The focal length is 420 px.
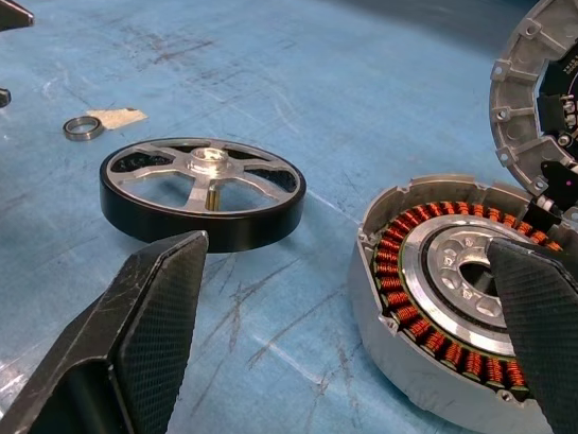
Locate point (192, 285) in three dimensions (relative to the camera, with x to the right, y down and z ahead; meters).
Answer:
(-0.021, 0.015, 0.092)

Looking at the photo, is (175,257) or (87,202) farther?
(87,202)

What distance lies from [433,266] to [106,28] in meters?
0.35

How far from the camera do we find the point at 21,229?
184 mm

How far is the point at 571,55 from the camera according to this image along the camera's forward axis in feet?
0.48

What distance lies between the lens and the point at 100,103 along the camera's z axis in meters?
0.26

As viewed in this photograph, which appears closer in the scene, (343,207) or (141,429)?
(141,429)

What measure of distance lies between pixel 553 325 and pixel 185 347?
7.0cm

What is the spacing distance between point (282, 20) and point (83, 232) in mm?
290

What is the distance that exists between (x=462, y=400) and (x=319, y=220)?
0.317 feet

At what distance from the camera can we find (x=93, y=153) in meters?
0.22

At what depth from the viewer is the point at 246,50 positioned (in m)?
0.33

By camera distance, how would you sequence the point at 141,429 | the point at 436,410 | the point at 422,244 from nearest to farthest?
1. the point at 141,429
2. the point at 436,410
3. the point at 422,244

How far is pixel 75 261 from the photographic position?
0.567ft

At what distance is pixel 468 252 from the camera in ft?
0.49

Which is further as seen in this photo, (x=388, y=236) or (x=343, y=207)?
(x=343, y=207)

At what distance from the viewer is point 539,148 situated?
16.2 cm

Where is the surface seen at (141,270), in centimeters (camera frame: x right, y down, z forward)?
(-2.7, 1.0, 7.7)

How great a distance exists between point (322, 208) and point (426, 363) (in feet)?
0.31

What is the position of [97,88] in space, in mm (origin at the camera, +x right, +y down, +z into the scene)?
(-129, -86, 278)

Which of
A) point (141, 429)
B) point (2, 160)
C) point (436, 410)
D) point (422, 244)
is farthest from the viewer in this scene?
point (2, 160)

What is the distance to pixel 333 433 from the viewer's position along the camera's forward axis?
0.431ft

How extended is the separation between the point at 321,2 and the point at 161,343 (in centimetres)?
43.6
